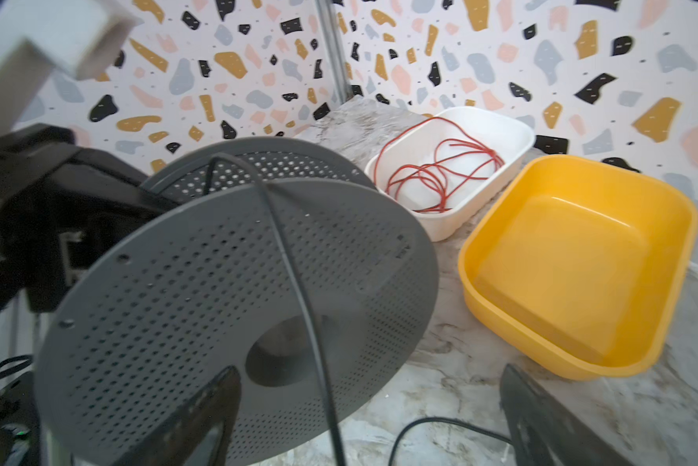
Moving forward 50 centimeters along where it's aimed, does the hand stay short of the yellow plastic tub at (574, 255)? No
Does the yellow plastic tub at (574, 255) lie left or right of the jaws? right
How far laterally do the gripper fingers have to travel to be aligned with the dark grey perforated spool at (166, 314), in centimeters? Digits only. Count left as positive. 8.0
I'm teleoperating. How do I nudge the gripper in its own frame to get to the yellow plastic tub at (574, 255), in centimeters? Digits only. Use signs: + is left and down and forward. -25.2, 8.7, 21.0
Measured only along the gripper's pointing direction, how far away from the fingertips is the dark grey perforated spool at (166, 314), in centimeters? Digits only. 1.9
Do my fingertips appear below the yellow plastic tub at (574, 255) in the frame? Yes
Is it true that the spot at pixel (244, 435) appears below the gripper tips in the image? Yes
